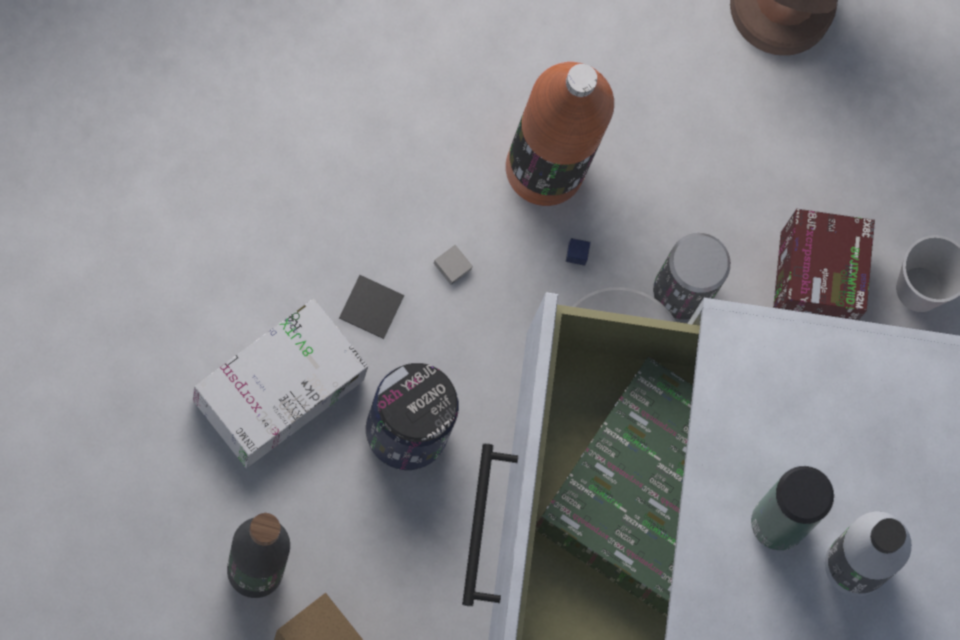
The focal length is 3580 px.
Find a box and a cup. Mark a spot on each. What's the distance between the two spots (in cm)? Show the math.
Box: at (279, 383), depth ≈ 376.6 cm
Cup: at (929, 273), depth ≈ 393.6 cm
Difference in the image plane ≈ 71.6 cm
Depth difference = 393.6 - 376.6 = 17.0 cm
Distance = sqrt(difference in the image plane^2 + depth difference^2) = sqrt(71.6^2 + 17.0^2) = 73.6 cm
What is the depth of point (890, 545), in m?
3.18
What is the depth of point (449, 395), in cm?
370.3
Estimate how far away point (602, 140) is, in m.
3.94
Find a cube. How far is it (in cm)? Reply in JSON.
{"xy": [578, 251], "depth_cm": 388.1}
